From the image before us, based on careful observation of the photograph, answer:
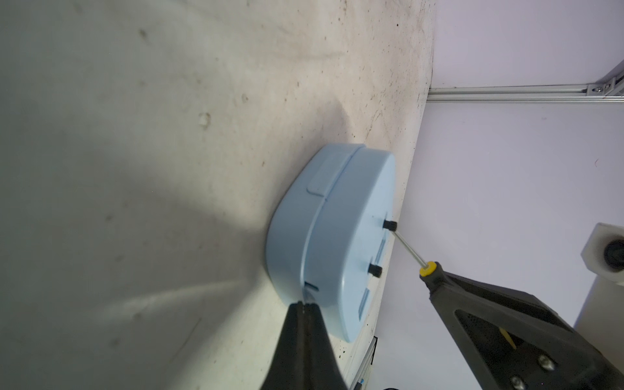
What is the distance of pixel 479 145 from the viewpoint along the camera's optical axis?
2.016 ft

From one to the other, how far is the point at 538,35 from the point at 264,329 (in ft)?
2.30

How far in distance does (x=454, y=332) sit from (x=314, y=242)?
144mm

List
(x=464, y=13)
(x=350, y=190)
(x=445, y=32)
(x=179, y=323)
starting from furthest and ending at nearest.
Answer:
(x=445, y=32), (x=464, y=13), (x=350, y=190), (x=179, y=323)

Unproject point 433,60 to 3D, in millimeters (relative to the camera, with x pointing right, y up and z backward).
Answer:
(337, 329, -584)

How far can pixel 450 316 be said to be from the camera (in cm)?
15.8

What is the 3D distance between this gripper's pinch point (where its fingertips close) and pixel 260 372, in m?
0.05

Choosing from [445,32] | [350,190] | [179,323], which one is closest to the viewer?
[179,323]

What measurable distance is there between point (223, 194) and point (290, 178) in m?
0.04

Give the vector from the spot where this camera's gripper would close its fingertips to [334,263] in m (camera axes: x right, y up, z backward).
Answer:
(0.011, 0.024, 0.009)

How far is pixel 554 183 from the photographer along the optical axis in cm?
52.9

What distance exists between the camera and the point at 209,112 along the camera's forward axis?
0.212 feet

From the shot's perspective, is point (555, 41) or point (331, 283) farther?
point (555, 41)

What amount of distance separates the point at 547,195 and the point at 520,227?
9.5 cm

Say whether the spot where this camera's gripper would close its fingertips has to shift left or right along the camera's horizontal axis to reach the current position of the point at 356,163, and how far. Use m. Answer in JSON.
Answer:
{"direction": "right", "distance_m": 0.024}

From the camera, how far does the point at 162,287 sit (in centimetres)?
6.3

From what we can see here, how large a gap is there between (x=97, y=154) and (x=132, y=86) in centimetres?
1.6

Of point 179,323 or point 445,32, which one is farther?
point 445,32

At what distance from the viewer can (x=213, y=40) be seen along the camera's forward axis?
6.1 cm

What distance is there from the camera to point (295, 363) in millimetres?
63

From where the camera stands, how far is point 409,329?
0.61m

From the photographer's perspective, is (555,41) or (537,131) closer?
(555,41)

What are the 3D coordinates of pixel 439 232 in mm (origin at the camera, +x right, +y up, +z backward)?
(374, -105, -616)

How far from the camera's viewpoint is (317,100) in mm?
115

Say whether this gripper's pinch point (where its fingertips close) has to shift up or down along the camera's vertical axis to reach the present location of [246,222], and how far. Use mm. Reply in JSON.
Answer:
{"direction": "up", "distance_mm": 39}

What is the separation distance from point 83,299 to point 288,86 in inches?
3.44

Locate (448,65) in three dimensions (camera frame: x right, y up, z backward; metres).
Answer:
(0.380, 0.319, -0.586)
